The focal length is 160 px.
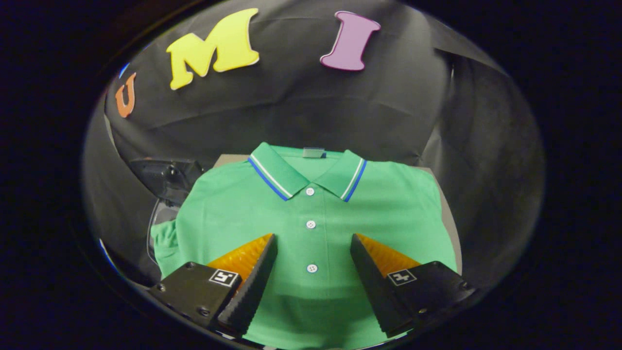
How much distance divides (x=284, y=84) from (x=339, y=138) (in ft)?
1.025

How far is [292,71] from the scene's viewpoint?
1.195ft

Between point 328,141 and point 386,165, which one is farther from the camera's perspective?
point 328,141

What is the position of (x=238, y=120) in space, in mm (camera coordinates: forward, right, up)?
(497, -284, 236)

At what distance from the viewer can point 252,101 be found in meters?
0.441

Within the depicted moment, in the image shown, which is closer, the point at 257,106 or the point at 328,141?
the point at 257,106

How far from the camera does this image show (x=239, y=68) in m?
0.323

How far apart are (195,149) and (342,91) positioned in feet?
2.310

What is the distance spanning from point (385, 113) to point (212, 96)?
61.2cm

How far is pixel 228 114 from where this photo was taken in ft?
1.531

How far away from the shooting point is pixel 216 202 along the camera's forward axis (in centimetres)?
14.8

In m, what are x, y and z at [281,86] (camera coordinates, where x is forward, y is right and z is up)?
(0.408, -0.107, 0.324)

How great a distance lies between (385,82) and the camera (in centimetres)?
37.7

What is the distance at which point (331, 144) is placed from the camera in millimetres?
620

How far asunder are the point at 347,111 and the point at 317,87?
0.144 m

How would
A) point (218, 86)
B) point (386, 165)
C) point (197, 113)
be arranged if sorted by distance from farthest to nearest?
point (197, 113) → point (218, 86) → point (386, 165)

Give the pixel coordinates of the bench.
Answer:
(449, 214)

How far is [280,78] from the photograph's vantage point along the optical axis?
380mm
